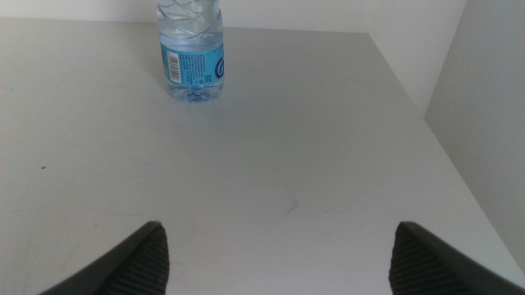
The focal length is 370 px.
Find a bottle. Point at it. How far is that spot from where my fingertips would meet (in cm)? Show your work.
Where the fingertips would meet: at (280, 249), depth ≈ 11.9 cm
Bottle: at (190, 17), depth ≈ 36.5 cm
Ahead = object depth - fingertip depth = 36.5 - 11.9 = 24.6 cm
Right of the fingertips ≈ -7.3 cm
Down from the fingertips ≈ -16.2 cm
Straight-line distance = √(ahead² + right² + down²) = √(24.6² + (-7.3)² + (-16.2)²) = 30.3 cm
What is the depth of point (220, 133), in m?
0.38
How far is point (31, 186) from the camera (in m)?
0.30
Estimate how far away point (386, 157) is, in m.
0.36
